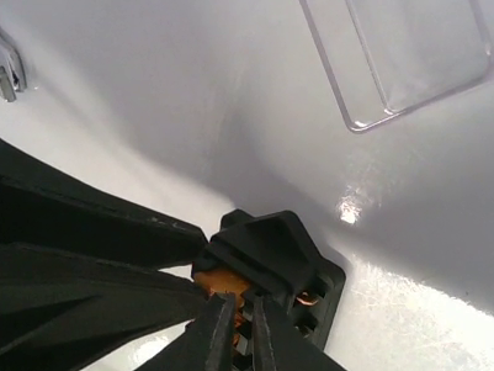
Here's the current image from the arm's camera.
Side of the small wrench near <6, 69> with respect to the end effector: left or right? left
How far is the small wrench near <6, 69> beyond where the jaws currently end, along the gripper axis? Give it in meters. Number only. 0.170
